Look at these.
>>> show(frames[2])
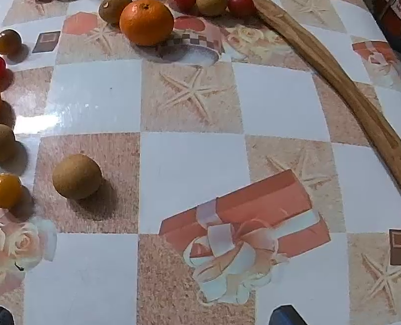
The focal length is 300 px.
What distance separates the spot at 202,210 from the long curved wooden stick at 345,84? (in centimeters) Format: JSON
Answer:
{"result_cm": 15.4}
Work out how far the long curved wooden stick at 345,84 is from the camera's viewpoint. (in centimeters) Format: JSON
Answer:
{"result_cm": 21.7}
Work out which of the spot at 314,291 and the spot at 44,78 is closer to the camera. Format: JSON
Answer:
{"result": "spot at 314,291"}
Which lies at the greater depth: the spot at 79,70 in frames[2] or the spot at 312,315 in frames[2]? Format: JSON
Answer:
{"result": "spot at 79,70 in frames[2]"}
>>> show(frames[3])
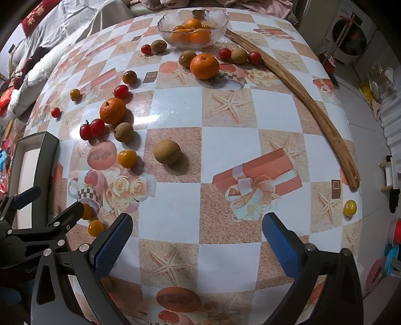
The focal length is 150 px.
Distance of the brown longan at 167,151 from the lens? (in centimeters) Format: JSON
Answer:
{"result_cm": 14.5}
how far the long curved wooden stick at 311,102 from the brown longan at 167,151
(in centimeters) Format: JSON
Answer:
{"result_cm": 20.6}
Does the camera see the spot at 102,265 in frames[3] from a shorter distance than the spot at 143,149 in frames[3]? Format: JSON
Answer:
{"result": true}
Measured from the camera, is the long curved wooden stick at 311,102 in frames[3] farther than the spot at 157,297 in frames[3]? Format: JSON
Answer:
{"result": true}
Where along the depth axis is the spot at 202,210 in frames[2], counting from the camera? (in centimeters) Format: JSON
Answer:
{"result_cm": 17.2}
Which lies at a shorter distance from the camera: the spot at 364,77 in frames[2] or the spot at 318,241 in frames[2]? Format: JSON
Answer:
{"result": "spot at 318,241 in frames[2]"}
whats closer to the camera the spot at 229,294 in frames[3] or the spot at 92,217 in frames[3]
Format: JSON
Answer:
{"result": "spot at 229,294 in frames[3]"}
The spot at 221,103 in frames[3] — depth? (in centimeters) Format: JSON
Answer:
{"result_cm": 17.7}
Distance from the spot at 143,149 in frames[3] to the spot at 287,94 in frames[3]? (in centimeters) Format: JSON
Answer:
{"result_cm": 21.1}
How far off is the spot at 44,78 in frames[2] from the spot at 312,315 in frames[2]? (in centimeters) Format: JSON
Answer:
{"result_cm": 24.1}
